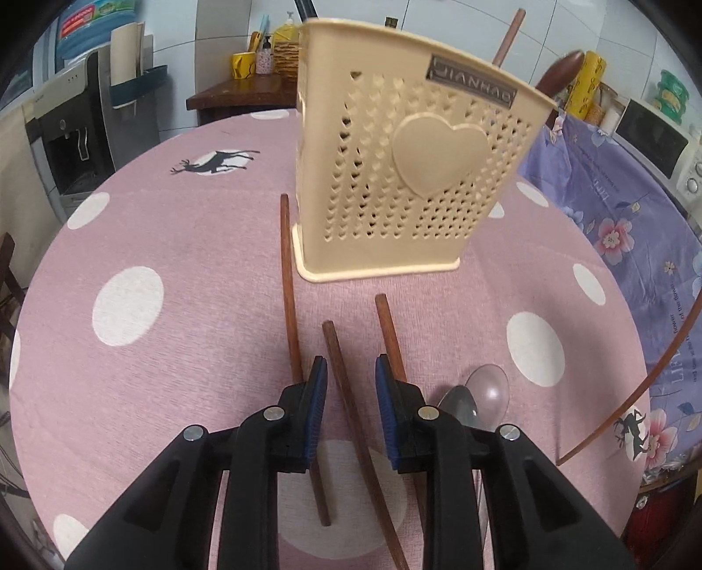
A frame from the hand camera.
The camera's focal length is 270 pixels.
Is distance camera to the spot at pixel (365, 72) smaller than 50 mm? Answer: No.
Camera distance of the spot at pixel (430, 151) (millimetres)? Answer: Approximately 114 mm.
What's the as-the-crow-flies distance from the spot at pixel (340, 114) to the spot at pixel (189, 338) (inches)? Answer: Approximately 5.8 in.
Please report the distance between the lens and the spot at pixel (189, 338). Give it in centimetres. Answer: Approximately 14.2 cm.
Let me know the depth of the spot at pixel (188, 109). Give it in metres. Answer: Approximately 0.509 m.
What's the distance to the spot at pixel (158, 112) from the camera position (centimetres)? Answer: Approximately 54.0 cm.
